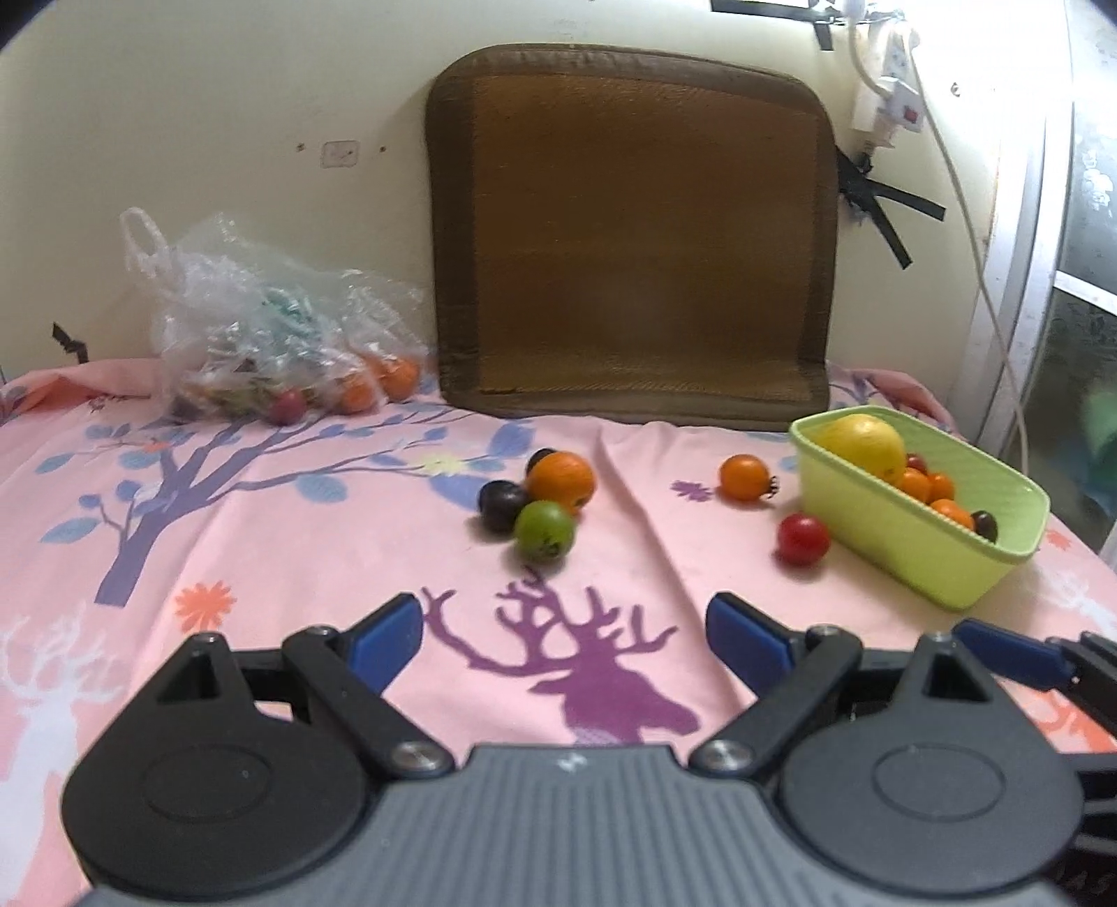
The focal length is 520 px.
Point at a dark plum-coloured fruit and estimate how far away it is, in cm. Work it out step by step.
Location: (501, 503)
Edges: (486, 526), (512, 481)
Size in pixels = sqrt((512 - 486)^2 + (526 - 481)^2) = 52 px
True size: about 2.6 cm
Distance = focal length * true size / size in pixels = 520 * 2.6 / 52 = 26.0 cm
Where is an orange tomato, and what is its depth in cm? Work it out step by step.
Location: (743, 476)
Edges: (748, 454), (748, 504)
Size in pixels = 504 - 454 = 50 px
True size: about 3.1 cm
Distance = focal length * true size / size in pixels = 520 * 3.1 / 50 = 32.2 cm
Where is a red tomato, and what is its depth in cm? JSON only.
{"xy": [802, 539], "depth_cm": 24.7}
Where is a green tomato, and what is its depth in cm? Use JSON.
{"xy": [545, 529], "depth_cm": 23.1}
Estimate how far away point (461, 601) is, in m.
0.214
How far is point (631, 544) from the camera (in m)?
0.259
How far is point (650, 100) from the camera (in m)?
0.348
